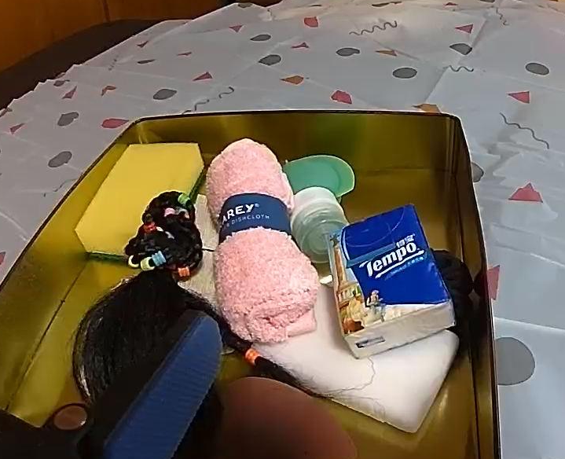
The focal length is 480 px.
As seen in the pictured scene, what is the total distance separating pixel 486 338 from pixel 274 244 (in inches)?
4.57

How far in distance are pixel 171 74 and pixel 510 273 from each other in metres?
0.494

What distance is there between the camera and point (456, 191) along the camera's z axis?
33.0 centimetres

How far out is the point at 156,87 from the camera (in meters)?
0.578

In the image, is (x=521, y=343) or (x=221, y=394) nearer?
(x=221, y=394)

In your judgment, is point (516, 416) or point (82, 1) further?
point (82, 1)

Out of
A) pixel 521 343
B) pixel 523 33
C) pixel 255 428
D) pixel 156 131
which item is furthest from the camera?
pixel 523 33

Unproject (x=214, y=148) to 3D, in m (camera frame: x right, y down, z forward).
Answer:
(-0.059, -0.067, 0.406)

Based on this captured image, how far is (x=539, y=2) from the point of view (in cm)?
76.6

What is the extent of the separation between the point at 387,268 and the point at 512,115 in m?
0.289

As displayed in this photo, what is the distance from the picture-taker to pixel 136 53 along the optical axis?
700mm

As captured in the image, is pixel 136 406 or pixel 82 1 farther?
pixel 82 1

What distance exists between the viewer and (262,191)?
0.916 feet

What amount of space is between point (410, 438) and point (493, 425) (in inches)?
2.53

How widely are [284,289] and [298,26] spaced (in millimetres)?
547

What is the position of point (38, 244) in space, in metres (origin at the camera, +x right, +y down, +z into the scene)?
(-0.168, 0.014, 0.300)

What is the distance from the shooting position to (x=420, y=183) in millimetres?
362

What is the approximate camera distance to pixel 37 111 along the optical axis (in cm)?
59.7

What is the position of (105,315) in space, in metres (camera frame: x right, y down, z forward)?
(-0.093, 0.045, 0.235)

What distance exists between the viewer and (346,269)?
246 millimetres

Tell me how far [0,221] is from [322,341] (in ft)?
1.135

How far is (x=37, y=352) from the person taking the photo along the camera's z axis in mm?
289

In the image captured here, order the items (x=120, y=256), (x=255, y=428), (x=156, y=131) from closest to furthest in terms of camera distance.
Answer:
(x=255, y=428) < (x=120, y=256) < (x=156, y=131)
